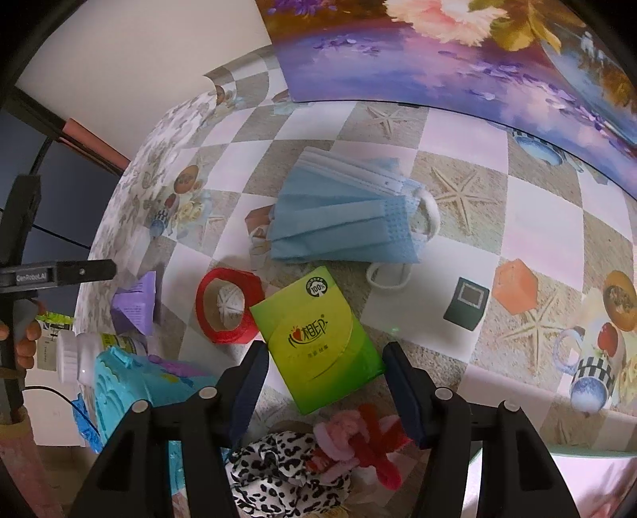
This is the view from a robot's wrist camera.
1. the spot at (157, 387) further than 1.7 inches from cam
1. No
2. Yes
2
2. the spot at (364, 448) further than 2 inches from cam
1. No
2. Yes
2
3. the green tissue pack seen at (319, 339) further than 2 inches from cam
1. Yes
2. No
1
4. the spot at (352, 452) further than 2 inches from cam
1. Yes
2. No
1
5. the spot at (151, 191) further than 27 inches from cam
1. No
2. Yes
1
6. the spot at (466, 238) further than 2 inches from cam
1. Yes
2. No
1
